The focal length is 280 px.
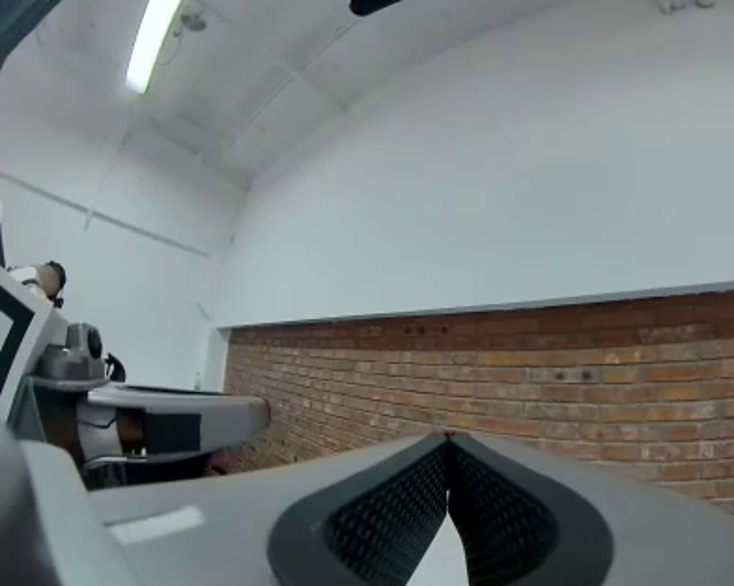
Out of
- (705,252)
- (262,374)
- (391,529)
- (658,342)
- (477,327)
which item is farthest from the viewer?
(262,374)

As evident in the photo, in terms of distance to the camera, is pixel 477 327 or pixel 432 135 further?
pixel 432 135

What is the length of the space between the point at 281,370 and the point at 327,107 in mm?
2025

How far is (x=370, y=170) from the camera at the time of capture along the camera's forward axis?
1.517m

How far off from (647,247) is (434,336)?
813 millimetres

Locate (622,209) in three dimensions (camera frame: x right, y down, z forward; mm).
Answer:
(699, -252, 561)

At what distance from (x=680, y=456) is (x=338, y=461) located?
944mm

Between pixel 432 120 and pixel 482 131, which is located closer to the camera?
pixel 482 131

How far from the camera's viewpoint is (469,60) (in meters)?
1.238

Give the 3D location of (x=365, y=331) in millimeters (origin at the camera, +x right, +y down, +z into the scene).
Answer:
(-13, 188, 1406)

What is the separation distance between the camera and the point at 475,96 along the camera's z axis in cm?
111.8

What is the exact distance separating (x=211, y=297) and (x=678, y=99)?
11.919 feet

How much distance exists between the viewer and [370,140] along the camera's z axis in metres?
1.631

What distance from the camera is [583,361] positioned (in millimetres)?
659

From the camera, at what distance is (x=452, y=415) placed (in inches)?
37.08

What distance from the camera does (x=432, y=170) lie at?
116.5cm

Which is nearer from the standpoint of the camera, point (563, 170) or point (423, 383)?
point (563, 170)

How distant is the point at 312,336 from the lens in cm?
173.6

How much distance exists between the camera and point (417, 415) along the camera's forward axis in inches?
41.57

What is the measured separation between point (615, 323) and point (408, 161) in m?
1.149

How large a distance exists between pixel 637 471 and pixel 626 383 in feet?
0.865

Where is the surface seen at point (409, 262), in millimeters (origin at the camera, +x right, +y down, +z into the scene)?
(166, -123, 1104)

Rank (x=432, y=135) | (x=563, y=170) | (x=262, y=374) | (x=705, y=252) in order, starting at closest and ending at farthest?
(x=705, y=252) → (x=563, y=170) → (x=432, y=135) → (x=262, y=374)
